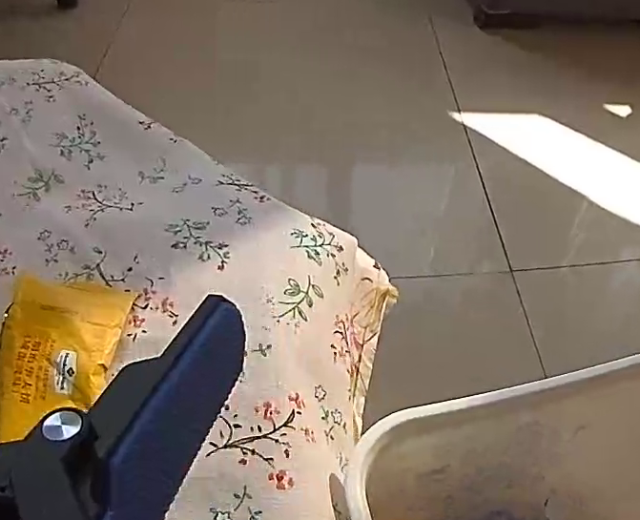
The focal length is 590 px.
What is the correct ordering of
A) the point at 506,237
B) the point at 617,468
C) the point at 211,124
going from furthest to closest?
the point at 211,124 > the point at 506,237 > the point at 617,468

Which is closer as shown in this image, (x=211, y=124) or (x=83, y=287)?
(x=83, y=287)

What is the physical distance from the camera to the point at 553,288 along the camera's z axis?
0.659 meters

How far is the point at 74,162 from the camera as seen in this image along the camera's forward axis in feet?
1.372

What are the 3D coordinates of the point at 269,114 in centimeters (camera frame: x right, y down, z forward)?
(-7.7, -20.8, 84.1)

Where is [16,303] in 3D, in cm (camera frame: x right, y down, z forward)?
(-17.5, 3.2, 30.5)

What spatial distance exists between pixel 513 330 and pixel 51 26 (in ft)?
3.113

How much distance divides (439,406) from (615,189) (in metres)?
0.614

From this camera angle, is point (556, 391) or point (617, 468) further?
point (617, 468)

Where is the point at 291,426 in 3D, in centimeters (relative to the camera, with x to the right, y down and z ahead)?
(-1.7, 8.1, 28.0)

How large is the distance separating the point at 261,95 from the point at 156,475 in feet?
2.721

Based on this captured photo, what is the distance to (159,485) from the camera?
0.089 metres

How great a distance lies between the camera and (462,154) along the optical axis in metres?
0.802

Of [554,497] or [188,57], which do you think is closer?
[554,497]

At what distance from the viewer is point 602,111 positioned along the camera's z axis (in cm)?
87.5

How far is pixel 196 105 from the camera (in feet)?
2.778

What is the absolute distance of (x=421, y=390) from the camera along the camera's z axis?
23.09 inches

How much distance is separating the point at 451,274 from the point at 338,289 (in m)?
0.337

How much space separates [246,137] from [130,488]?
0.758 metres

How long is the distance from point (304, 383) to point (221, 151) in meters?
0.542

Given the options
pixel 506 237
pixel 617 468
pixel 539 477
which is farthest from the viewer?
pixel 506 237

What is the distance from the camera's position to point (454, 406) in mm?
294

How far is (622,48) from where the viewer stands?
3.308 ft
